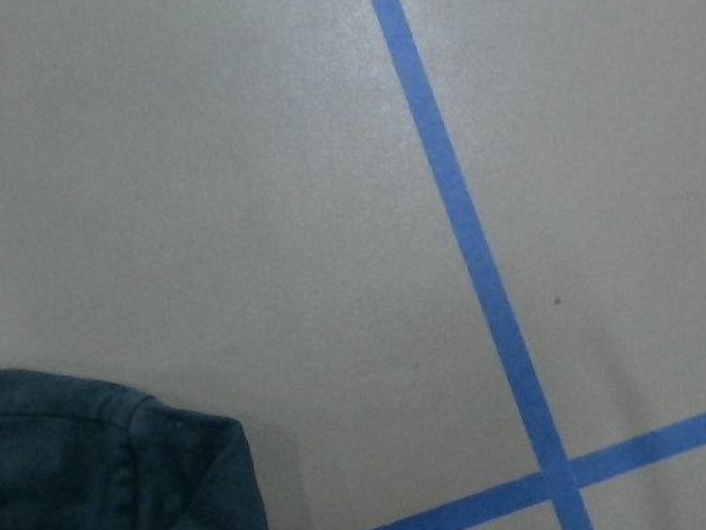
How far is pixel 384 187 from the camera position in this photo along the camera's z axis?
233 millimetres

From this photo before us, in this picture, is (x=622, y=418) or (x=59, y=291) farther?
(x=59, y=291)

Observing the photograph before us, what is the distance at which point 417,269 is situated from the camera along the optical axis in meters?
0.23

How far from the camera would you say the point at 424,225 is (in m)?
0.23

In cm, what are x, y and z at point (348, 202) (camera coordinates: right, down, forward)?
(-0.2, -2.3, 23.3)

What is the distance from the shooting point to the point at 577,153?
23.1cm

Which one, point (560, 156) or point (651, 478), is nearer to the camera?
point (651, 478)

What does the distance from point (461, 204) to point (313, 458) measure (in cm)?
10.4

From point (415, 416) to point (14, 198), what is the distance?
0.548 feet

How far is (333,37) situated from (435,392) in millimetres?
137

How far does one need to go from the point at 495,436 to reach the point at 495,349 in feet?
0.10

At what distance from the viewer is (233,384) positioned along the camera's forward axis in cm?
22.4

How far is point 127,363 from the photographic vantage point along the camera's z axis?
0.23 meters

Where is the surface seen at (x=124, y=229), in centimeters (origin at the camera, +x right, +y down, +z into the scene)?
(-8.3, -1.3, 23.6)

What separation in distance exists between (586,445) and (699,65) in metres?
0.14

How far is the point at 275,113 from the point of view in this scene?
0.24 m

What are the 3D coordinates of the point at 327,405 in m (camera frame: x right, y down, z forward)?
(-0.009, 0.049, 0.221)

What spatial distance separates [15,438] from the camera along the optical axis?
223 millimetres

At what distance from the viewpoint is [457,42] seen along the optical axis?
242 millimetres

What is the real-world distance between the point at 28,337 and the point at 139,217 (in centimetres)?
5.8
